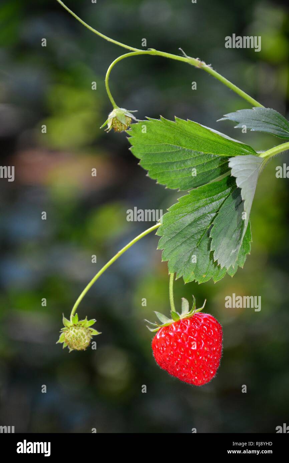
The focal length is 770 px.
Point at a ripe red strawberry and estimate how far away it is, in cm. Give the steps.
Position in the image: (189, 345)
Opposite edges: (183, 298), (202, 384)
Apparent size = √((202 - 183)² + (384 - 298)²) = 88 px
Physical size ≈ 3.9 cm
Distance = focal length · physical size / apparent size = 770 · 3.9 / 88 = 34.1 cm
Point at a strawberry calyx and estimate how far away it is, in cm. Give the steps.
Position in the image: (176, 314)
Opposite edges: (147, 327), (205, 301)
Apparent size = √((205 - 147)² + (327 - 301)²) = 64 px
Physical size ≈ 2.9 cm
Distance = focal length · physical size / apparent size = 770 · 2.9 / 64 = 34.9 cm
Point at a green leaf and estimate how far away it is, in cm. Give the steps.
Position in the image: (183, 151)
Opposite edges: (131, 144), (254, 154)
Apparent size = √((254 - 131)² + (154 - 144)²) = 123 px
Physical size ≈ 4.9 cm
Distance = focal length · physical size / apparent size = 770 · 4.9 / 123 = 30.7 cm
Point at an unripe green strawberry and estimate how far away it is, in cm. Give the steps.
Position in the image: (77, 333)
Opposite edges: (56, 343), (95, 320)
Apparent size = √((95 - 56)² + (343 - 320)²) = 45 px
Physical size ≈ 1.9 cm
Distance = focal length · physical size / apparent size = 770 · 1.9 / 45 = 32.5 cm
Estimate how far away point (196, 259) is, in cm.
30.9
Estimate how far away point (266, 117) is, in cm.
29.2
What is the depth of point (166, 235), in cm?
30.6
